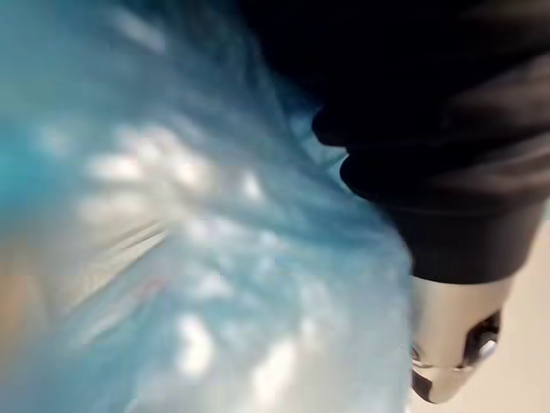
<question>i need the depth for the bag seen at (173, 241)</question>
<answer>10.6 cm</answer>
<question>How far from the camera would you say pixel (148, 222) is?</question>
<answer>10.3 cm</answer>
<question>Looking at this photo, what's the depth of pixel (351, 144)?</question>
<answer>12.4 cm</answer>
